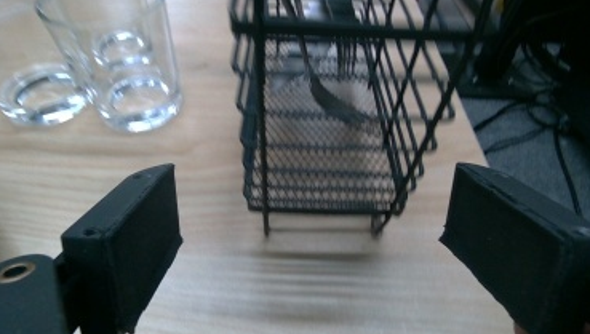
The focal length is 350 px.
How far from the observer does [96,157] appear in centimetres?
23.2

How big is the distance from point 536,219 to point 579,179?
1366 millimetres

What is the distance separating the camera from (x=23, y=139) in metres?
0.240

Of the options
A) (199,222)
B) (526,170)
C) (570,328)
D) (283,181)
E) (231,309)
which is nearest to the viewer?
(570,328)

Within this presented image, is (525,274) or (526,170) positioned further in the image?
(526,170)

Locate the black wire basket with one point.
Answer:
[330, 90]

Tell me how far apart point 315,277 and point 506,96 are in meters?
1.450

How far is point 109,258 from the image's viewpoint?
0.063 metres

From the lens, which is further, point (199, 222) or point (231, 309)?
point (199, 222)

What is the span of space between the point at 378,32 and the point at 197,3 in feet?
1.124

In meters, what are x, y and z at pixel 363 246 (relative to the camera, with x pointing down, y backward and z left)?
(0.045, -0.198, -0.039)

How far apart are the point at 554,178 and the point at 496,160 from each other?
0.172 meters

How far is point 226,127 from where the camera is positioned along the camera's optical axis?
0.840 ft

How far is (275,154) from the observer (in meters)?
0.240

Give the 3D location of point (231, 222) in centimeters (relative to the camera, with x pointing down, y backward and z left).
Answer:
(3.3, -20.4, 3.8)

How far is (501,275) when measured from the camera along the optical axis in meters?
0.078

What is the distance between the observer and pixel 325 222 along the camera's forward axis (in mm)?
207

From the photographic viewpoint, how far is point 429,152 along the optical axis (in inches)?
9.73
